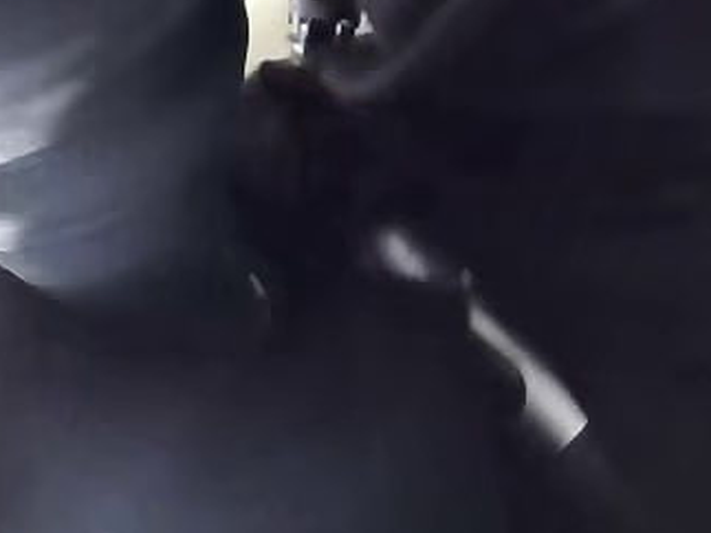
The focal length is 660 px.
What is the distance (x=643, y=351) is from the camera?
0.312ft

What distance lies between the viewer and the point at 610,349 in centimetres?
9.4

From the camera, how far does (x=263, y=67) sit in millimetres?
85

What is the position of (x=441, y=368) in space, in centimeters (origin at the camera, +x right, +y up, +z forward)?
(0.9, -1.1, 7.9)

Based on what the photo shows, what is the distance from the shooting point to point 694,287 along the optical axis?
0.319 feet

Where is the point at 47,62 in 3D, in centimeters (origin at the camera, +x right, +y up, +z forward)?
(-2.0, 1.4, 4.1)

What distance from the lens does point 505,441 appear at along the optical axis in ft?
0.268

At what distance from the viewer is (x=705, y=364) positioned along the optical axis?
9.6cm

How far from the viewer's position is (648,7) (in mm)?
93

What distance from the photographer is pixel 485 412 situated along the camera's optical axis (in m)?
0.081

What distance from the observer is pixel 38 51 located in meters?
0.040

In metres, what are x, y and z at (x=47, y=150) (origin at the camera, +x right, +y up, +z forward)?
(-0.024, 0.009, 0.049)
